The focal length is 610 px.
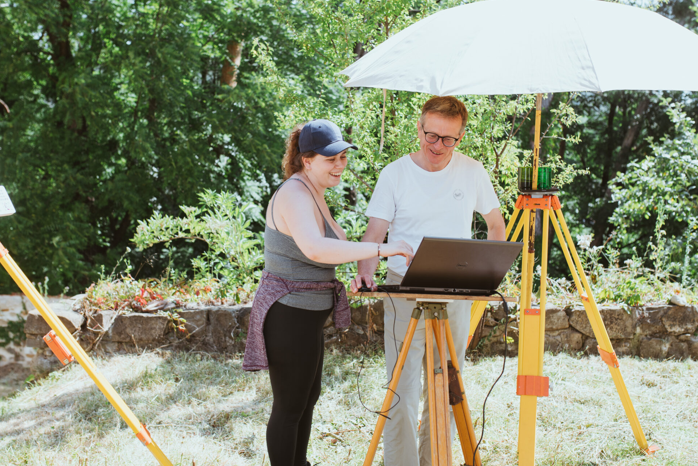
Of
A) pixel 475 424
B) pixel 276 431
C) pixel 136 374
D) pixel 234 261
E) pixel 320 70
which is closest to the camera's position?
pixel 276 431

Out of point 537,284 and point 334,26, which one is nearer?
point 334,26

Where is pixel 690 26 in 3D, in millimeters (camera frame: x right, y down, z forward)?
(5989, -3624, 10746)

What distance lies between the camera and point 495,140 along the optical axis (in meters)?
5.90

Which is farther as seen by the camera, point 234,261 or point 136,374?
point 234,261

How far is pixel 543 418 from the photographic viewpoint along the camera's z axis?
13.0 feet

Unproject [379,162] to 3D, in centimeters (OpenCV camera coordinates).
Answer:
(26, -60, 516)

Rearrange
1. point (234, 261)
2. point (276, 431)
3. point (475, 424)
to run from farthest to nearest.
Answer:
point (234, 261), point (475, 424), point (276, 431)

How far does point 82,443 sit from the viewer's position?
3703 mm

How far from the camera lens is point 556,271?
12206mm

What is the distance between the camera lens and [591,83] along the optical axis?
2.09m

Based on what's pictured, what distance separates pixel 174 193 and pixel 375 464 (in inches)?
294

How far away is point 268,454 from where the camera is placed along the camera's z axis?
2.99 m

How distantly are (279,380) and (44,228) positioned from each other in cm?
763

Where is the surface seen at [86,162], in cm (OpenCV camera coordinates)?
(-418, -113, 957)

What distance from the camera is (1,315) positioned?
9.65 metres

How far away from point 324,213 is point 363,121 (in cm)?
262

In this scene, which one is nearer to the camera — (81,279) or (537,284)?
(537,284)

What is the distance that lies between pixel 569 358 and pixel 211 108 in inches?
262

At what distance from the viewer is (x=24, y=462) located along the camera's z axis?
3.49 metres

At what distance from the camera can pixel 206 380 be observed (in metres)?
4.78

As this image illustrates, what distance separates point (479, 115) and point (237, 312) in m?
2.67

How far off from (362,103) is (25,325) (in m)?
3.54
